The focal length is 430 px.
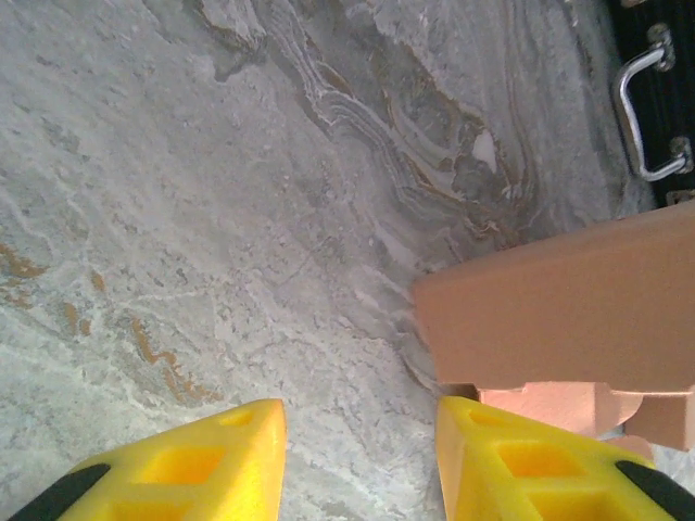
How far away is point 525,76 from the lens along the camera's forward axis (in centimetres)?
23.2

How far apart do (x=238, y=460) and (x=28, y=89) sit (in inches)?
3.47

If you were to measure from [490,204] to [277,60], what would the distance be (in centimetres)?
12.6

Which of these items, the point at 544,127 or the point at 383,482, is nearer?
the point at 383,482

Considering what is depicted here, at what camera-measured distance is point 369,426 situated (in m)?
0.158

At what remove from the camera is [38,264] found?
91 mm

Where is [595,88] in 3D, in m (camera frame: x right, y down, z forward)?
(0.172, -0.123, 0.299)

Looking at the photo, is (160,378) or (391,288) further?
(391,288)

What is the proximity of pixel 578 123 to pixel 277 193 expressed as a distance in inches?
9.41

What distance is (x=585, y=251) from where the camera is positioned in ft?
0.400

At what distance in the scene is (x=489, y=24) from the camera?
0.208m

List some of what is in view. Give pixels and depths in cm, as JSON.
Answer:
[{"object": "box", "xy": [565, 309], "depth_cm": 13.3}]

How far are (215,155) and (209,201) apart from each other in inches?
0.51

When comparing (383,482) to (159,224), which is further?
(383,482)

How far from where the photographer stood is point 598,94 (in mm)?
304

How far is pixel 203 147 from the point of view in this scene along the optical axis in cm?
11.5

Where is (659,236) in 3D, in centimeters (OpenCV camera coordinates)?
(7.9, -0.6, 10.8)

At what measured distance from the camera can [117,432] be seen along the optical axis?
102mm
